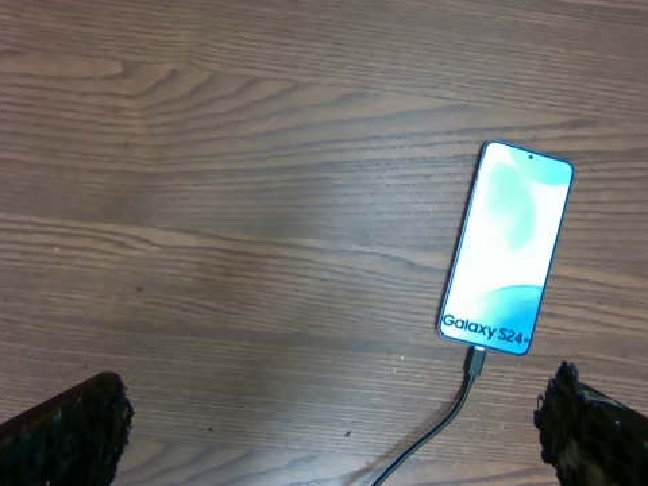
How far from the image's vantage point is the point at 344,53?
1.115ft

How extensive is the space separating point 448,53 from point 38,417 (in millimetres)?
354

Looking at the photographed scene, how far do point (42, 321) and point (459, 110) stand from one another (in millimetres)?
356

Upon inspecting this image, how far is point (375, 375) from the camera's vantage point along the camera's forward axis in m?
0.338

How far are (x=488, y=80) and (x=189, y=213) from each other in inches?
10.06

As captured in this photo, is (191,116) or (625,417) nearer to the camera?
(625,417)

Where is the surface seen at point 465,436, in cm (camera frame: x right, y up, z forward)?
(11.2, -15.3, 34.0)

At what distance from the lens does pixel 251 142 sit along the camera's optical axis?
0.337 meters

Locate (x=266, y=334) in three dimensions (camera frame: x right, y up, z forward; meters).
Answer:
(-0.043, -0.069, 0.336)

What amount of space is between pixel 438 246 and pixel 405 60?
14.8 cm

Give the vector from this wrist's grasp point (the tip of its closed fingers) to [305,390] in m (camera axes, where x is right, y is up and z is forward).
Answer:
(-0.017, -0.079, 0.242)

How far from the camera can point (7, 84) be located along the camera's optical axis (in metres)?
0.333

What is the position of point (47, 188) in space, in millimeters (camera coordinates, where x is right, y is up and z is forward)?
(-205, 41, 333)

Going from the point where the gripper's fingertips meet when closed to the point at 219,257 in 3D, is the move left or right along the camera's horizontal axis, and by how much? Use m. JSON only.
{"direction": "left", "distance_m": 0.082}

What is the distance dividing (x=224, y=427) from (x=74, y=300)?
0.147 m

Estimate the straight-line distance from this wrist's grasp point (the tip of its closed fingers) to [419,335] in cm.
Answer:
25.7

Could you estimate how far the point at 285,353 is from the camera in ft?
1.105

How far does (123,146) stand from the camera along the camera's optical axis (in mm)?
335

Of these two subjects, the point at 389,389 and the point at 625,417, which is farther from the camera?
the point at 389,389

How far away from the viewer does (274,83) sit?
13.31 inches

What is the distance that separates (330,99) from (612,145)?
9.14 inches

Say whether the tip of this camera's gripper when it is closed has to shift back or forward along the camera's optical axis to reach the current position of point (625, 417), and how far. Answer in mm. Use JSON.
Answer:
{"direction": "back", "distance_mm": 24}

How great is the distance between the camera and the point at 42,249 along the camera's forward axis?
33.3 centimetres

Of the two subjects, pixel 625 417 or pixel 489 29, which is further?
pixel 489 29

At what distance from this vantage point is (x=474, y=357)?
33.6 cm
